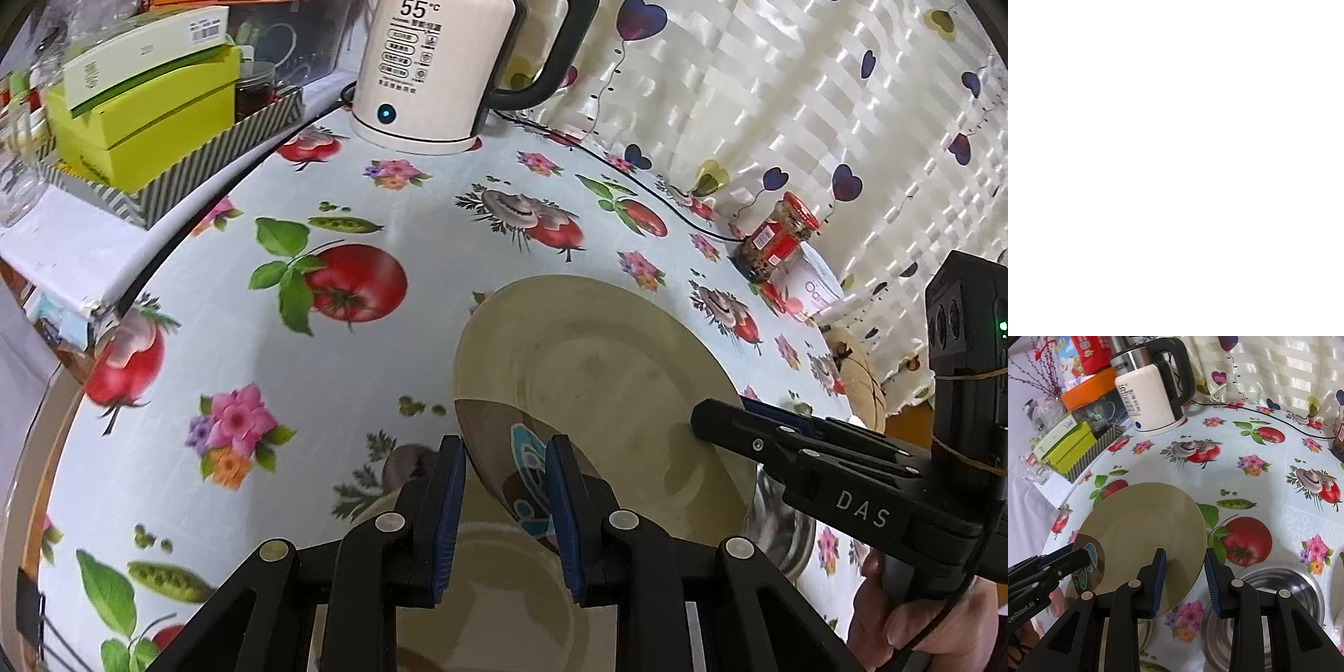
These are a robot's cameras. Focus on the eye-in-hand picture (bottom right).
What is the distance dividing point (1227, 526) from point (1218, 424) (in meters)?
0.26

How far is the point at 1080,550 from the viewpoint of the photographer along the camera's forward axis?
13.4 centimetres

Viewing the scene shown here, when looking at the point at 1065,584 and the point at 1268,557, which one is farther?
the point at 1065,584

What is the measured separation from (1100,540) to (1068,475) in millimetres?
304

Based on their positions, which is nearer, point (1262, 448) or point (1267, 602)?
point (1267, 602)

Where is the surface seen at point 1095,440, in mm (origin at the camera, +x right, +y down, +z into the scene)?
(-246, -197, 415)

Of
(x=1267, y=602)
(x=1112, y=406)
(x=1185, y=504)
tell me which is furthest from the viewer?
(x=1112, y=406)

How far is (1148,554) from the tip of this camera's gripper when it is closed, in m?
0.04

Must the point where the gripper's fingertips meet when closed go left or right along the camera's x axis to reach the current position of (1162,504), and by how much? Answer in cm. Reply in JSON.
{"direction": "left", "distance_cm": 2.0}

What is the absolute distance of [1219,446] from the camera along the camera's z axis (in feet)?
0.95

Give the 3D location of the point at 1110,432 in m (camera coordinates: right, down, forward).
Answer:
(-0.197, -0.215, 0.415)

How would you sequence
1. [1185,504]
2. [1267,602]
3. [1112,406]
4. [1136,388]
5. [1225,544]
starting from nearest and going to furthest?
[1267,602] < [1185,504] < [1225,544] < [1136,388] < [1112,406]

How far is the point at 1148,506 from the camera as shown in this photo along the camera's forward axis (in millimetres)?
164

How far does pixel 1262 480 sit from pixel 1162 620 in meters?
0.24

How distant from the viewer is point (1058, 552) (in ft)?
0.46

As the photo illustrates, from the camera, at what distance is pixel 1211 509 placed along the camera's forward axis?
0.716 feet

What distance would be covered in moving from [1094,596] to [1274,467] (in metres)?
0.29

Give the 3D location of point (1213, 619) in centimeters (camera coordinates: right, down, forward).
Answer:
(3.4, 10.7, 11.7)

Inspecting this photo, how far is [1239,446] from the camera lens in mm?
276

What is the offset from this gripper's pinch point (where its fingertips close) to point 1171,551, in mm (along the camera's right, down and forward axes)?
(-11, -3, 4)

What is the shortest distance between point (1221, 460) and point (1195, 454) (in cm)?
5.1

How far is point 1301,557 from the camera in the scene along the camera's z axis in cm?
14.5

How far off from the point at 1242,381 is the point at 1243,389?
0.092 ft

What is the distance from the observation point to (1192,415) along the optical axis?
39.0 cm

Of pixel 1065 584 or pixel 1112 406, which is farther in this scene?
pixel 1112 406

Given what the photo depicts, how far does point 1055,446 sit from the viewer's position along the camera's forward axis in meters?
0.33

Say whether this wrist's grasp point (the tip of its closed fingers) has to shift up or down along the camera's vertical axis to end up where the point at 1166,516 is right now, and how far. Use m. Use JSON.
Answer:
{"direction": "up", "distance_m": 0.031}
